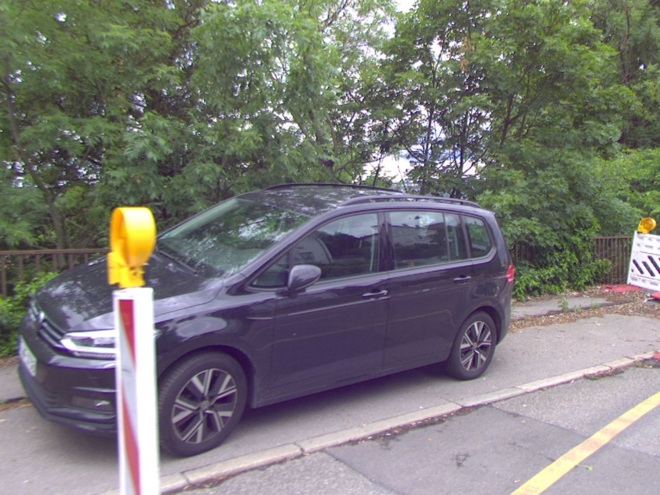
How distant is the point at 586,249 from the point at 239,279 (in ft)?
27.7

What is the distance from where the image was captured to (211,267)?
153 inches

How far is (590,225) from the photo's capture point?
1027cm

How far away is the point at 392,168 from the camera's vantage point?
12.9 meters

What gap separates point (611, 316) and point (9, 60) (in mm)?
8128

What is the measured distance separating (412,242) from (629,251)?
8.05m

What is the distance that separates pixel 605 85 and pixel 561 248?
286 inches

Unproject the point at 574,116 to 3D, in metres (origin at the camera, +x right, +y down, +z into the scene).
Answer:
(4.89, -2.53, 11.11)

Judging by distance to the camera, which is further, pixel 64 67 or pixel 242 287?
pixel 64 67

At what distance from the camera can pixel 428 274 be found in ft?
15.6

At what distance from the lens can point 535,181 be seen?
9.61 metres

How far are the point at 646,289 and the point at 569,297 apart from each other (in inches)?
91.9

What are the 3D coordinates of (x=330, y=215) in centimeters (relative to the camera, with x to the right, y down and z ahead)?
(1, -23, 419)

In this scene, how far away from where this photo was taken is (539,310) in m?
8.05

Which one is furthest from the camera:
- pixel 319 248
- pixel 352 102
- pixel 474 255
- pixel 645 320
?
pixel 352 102

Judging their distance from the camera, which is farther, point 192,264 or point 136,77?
point 136,77

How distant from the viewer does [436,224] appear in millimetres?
5259

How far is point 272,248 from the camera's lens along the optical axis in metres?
3.93

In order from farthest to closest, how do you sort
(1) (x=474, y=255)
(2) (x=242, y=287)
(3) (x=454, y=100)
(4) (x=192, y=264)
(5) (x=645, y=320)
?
(3) (x=454, y=100) → (5) (x=645, y=320) → (1) (x=474, y=255) → (4) (x=192, y=264) → (2) (x=242, y=287)

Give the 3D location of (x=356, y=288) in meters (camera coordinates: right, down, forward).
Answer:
(0.20, 0.29, 4.26)

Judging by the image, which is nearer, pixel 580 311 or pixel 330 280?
pixel 330 280

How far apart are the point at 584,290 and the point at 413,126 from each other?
512 centimetres

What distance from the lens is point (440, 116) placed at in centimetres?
976
